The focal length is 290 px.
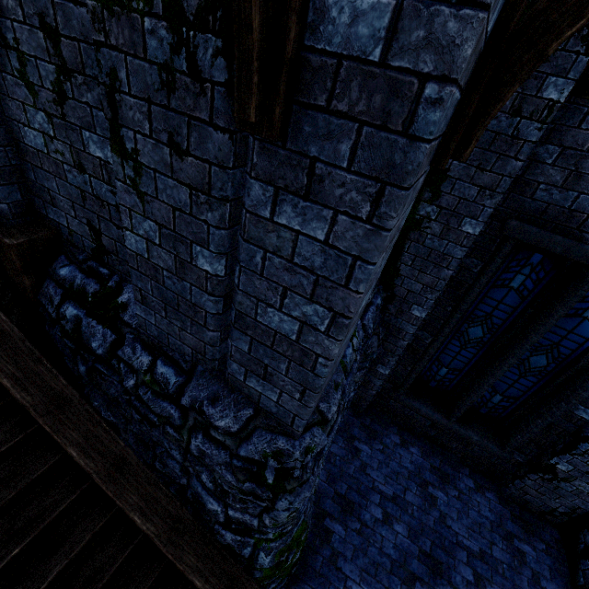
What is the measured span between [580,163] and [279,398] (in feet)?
13.5

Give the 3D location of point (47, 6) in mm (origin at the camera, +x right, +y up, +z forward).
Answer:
(-1681, 1957, 2004)

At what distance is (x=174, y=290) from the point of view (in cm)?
235

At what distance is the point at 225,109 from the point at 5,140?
118 inches

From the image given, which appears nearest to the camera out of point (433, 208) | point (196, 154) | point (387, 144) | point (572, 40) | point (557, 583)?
point (387, 144)

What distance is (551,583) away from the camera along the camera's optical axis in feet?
15.5

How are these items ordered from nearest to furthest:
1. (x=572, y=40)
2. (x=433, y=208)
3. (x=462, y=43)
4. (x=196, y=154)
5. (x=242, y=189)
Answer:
(x=462, y=43) → (x=196, y=154) → (x=242, y=189) → (x=572, y=40) → (x=433, y=208)

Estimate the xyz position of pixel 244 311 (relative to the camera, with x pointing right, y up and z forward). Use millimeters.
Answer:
(-352, -120, 2068)

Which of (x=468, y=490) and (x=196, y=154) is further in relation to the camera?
(x=468, y=490)

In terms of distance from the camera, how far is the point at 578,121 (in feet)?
10.3

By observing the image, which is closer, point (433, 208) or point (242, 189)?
point (242, 189)

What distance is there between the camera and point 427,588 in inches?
171

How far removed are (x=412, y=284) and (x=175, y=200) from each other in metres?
3.73

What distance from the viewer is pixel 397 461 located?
5.75m

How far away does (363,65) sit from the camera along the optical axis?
3.59 feet

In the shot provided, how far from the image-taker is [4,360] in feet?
9.55

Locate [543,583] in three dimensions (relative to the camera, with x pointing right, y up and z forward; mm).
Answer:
(3959, -4603, 4684)

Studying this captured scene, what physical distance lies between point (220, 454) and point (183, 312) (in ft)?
4.59

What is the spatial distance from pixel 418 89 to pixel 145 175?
1638 millimetres

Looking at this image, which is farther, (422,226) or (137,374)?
(422,226)

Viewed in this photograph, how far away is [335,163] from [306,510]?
3.92 meters

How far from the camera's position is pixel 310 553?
4.38 m

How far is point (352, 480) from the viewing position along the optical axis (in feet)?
17.4
